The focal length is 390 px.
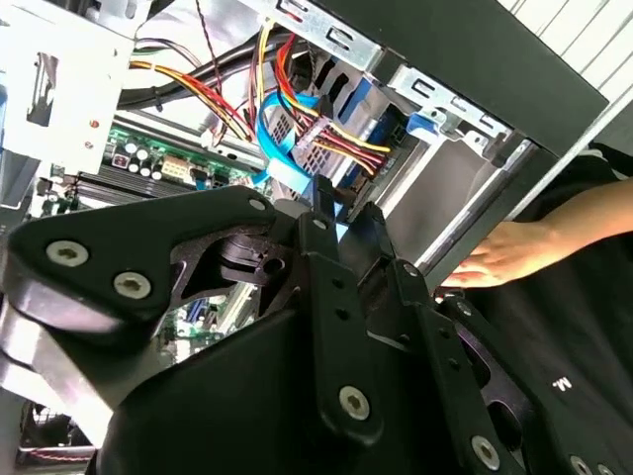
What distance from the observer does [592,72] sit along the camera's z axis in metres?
0.41

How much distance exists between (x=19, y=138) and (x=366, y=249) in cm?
14.1

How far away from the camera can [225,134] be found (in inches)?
13.35

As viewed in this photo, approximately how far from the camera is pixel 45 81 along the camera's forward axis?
5.63 inches

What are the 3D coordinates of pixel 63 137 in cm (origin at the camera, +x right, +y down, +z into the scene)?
(-10.1, -4.0, 15.6)

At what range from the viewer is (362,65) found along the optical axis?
6.47 inches

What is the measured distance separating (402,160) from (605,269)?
543 mm

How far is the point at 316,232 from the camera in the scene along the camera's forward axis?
11.8 cm

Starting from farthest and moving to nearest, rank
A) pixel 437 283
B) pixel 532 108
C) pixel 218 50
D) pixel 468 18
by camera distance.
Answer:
pixel 218 50 > pixel 437 283 > pixel 532 108 > pixel 468 18

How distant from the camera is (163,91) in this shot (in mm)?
256

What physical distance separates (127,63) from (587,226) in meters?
0.58

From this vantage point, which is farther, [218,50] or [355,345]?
[218,50]

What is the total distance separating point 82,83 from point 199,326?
0.38 metres

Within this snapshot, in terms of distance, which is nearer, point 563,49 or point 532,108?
point 532,108

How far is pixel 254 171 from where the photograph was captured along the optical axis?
0.36 m

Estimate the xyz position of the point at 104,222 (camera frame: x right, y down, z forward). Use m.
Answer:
(-0.042, -0.003, 0.078)

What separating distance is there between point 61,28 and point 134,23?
0.353 ft

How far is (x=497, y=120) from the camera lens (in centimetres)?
20.2

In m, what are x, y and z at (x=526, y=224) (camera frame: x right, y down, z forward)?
(0.280, -0.015, 0.515)

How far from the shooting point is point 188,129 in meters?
0.33

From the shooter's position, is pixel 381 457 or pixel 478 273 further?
pixel 478 273

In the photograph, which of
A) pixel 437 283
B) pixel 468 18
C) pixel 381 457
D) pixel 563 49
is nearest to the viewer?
pixel 381 457

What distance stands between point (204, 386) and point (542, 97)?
0.680 feet
